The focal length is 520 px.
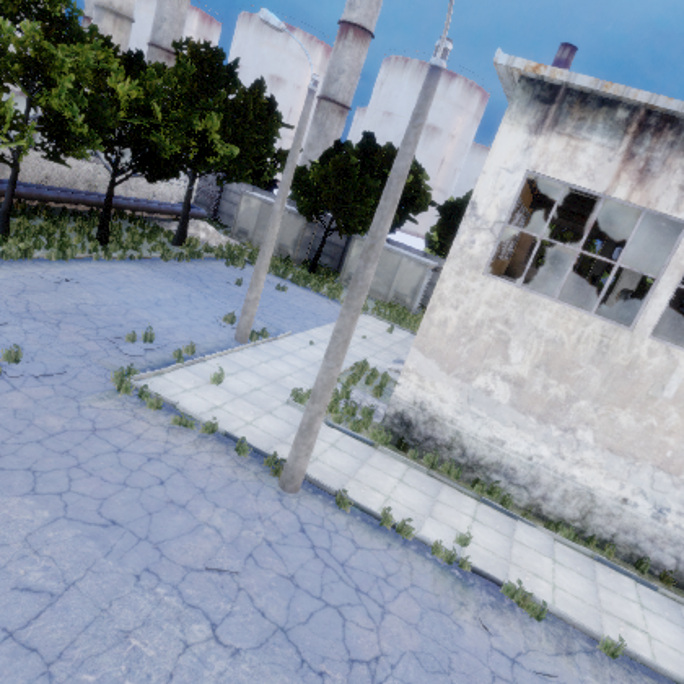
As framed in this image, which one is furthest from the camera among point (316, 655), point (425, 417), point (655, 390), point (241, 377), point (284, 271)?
point (284, 271)

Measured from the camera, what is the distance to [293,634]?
7.70m

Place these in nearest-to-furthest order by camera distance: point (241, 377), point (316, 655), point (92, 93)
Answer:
point (316, 655)
point (241, 377)
point (92, 93)

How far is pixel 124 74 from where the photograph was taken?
2133cm

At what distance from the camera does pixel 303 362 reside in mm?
18947

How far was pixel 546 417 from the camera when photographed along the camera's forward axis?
13221mm

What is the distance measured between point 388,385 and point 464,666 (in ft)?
39.5

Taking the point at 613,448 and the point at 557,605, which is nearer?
the point at 557,605

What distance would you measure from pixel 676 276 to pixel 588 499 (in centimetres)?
580

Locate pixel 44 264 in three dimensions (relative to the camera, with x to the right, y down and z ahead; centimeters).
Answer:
(-1104, -283, 1959)

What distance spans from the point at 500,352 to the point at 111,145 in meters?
17.6

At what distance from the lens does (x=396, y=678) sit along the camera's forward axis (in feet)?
24.8

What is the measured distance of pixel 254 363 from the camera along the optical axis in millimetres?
17269

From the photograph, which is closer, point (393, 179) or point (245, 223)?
point (393, 179)

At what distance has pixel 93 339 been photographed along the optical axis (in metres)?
15.0

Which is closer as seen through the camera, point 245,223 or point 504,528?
point 504,528

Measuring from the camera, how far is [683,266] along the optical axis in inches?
459

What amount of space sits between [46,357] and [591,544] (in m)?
14.7

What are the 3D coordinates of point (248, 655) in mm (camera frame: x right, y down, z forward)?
(-1308, 4401, 7125)

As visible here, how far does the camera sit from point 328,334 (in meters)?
23.3

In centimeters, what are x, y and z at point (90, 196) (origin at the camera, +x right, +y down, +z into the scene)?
(-1341, -771, 2826)

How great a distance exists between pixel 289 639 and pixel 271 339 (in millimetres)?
13209

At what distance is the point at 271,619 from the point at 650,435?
986 centimetres
